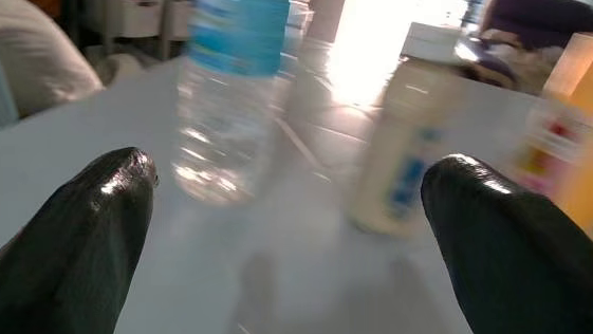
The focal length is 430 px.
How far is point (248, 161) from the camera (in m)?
0.274
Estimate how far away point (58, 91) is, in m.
0.977
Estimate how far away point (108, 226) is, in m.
0.072
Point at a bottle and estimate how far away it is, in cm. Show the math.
Pixel: (420, 94)
Endpoints: (377, 231), (431, 63)
Size in the image = √((431 − 377)² + (231 − 63)²) = 176 px
Physical size ≈ 10.1 cm
Distance from the camera = focal length × physical size / size in the image = 430 × 10.1 / 176 = 24.7 cm
